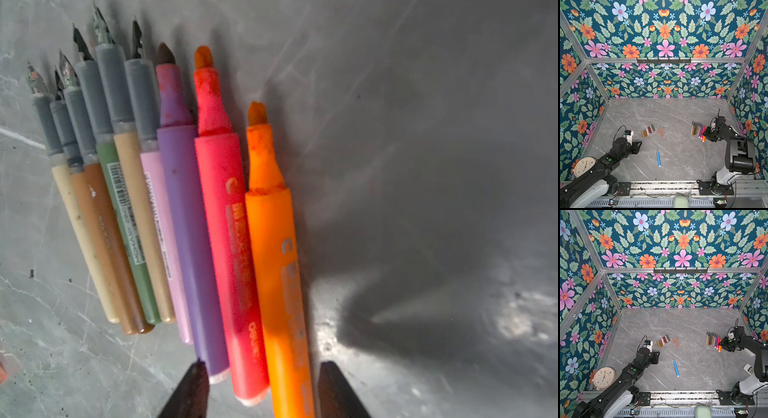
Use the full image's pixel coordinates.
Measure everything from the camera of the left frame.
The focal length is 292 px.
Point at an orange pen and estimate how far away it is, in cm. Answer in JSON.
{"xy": [279, 283], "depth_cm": 9.6}
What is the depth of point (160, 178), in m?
0.113
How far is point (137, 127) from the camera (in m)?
0.113
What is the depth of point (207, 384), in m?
0.099
